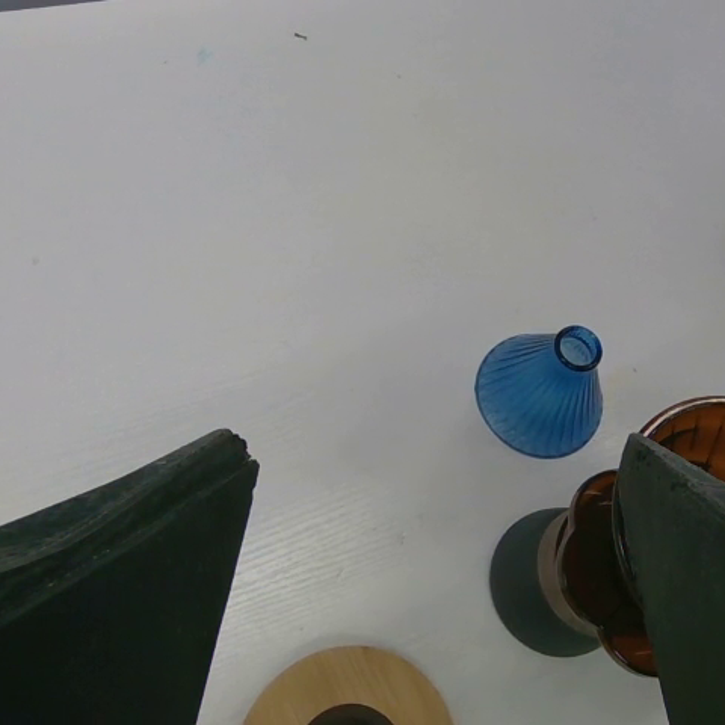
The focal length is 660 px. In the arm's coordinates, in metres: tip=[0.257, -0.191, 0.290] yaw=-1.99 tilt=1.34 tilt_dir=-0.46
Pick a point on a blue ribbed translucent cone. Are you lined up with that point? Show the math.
Blue ribbed translucent cone: pixel (539, 396)
Spot straight below the gripper: (361, 590)
Gap right in the image ≈ 0.105 m
Gap up in the image ≈ 0.120 m
Image right, in the arm's axes = (cos(yaw), sin(yaw)) = (cos(-1.99), sin(-1.99)) = (-0.407, -0.913)
Image up, in the arm's axes = (-sin(yaw), cos(yaw)) = (0.913, -0.407)
Move = gap right × image right + gap up × image up = 0.105 × (-0.407, -0.913) + 0.120 × (0.913, -0.407) = (0.067, -0.145) m
Goal = tip + move = (0.257, -0.191) + (0.067, -0.145) = (0.324, -0.336) m
Distance to move = √(0.067² + (-0.145)²) = 0.160 m
Lined up (within 0.02 m)? 0.160 ≥ 0.02, so no
